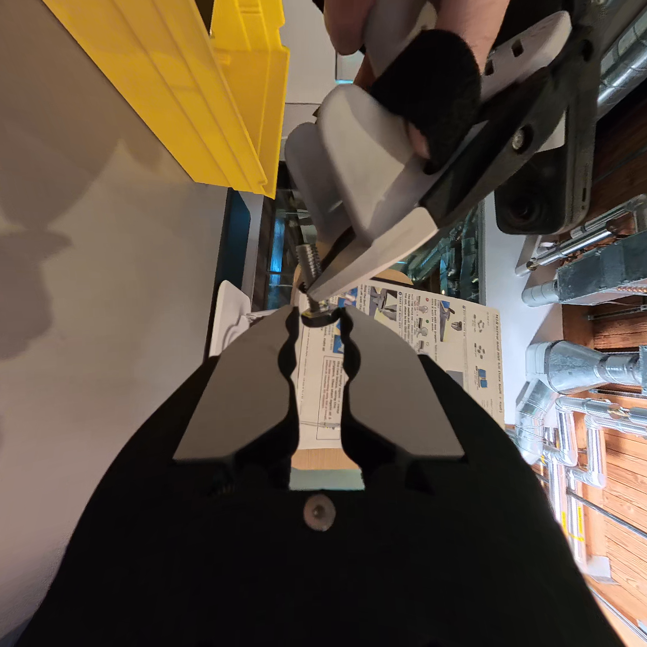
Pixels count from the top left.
**Find the distance between the spot at (291, 150) and the camera.**
The camera is 12.1 cm from the spot at (291, 150).

**How far is the spot at (103, 170) to the spot at (291, 150)?**
I get 19.2 cm.

**depth from camera for the spot at (23, 478)**
Its depth is about 17.6 cm.

